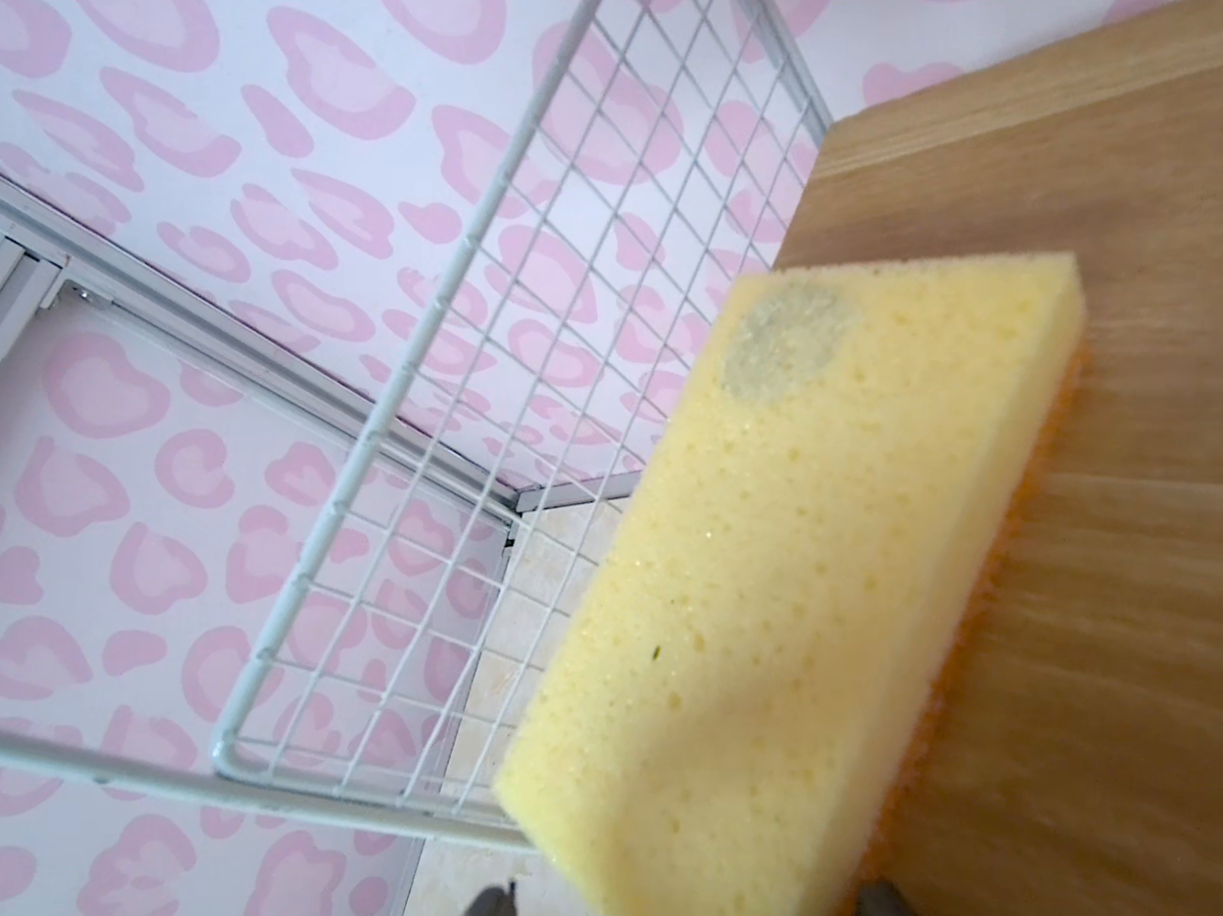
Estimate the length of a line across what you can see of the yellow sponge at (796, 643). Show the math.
True size: about 6.3 cm
Edge pixels: (589, 586), (951, 686)
Size in the image = sqrt((951 - 589)^2 + (686 - 586)^2) = 376 px
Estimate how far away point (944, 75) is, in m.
0.255
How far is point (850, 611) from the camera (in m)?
0.096
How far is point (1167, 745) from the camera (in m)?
0.085
